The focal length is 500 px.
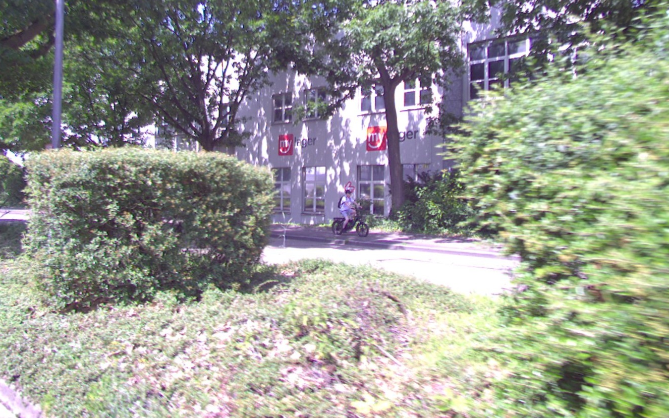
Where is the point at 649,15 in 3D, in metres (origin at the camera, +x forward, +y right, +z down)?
(2.85, 1.80, -1.07)

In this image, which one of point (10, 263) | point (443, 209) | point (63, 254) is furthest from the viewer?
point (443, 209)

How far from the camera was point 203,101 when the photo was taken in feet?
91.1

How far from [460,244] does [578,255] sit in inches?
139

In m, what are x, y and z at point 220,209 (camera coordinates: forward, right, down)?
(5.13, -1.16, 0.00)

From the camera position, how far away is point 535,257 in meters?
13.3

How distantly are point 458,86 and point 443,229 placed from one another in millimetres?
10017

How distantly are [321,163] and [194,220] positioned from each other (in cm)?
2727

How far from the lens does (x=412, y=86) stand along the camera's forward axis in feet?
73.9

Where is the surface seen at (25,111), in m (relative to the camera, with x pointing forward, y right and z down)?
(30.12, -18.92, -5.83)

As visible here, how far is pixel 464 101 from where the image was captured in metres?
25.7

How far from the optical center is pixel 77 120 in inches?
1175

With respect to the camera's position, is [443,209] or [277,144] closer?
[443,209]

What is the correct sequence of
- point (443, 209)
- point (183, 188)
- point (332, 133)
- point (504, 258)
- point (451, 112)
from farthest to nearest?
point (332, 133)
point (451, 112)
point (443, 209)
point (504, 258)
point (183, 188)

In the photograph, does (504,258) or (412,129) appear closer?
(504,258)

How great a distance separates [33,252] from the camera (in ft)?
29.9

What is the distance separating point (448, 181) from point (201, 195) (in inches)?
695

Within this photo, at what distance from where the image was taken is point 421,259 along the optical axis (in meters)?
12.7

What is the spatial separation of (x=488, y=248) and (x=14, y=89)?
65.8 ft

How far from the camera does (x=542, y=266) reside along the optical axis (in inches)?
471

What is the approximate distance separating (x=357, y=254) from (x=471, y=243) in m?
4.49

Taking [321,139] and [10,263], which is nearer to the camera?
[10,263]

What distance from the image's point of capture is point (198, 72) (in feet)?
89.1
